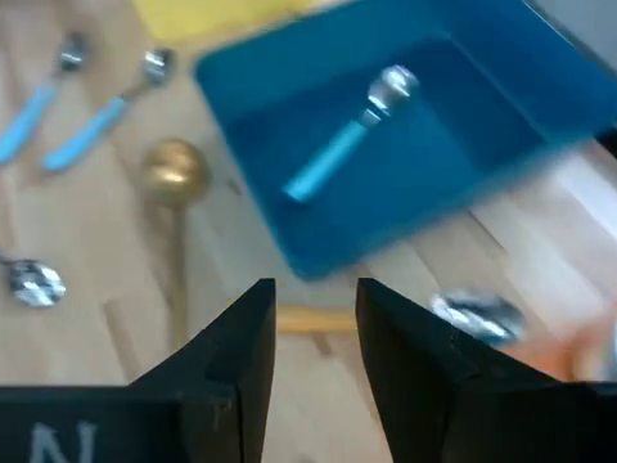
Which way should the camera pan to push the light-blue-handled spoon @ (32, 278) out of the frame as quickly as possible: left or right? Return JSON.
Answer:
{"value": "right"}
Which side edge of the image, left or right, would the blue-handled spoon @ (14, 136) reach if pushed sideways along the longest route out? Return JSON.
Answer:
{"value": "right"}
